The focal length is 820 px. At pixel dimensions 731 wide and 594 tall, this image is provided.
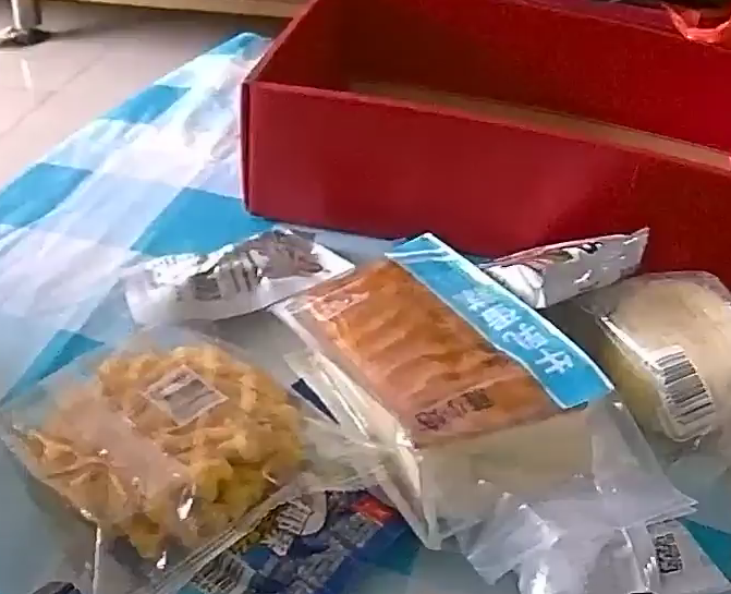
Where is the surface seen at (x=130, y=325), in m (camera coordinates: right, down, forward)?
(-0.095, 0.010, 0.322)

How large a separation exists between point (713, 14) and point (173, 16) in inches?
32.89

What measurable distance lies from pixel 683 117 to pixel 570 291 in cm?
25.8

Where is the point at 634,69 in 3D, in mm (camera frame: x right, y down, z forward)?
(164, -144, 472)

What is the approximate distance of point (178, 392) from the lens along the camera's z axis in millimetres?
247

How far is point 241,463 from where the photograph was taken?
0.229 m

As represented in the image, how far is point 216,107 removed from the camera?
0.475 meters

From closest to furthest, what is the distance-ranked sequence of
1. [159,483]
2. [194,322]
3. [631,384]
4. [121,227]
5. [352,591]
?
[159,483] → [352,591] → [631,384] → [194,322] → [121,227]

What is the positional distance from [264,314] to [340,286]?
48mm

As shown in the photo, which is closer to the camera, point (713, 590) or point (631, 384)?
point (713, 590)

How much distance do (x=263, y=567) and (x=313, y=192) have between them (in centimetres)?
18.7

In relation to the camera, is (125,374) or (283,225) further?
(283,225)

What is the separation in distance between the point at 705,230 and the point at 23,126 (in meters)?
0.923

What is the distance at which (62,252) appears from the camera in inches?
14.18

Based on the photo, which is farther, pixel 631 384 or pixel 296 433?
pixel 631 384

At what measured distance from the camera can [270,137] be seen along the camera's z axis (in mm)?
351

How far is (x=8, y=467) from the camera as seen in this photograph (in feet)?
0.873

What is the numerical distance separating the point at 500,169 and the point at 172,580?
214mm

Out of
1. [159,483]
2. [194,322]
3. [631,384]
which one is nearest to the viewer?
[159,483]

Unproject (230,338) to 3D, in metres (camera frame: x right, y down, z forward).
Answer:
(-0.053, 0.016, 0.319)

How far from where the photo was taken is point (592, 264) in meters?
0.295

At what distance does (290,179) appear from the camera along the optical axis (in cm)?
36.2

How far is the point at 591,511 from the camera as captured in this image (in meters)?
0.221
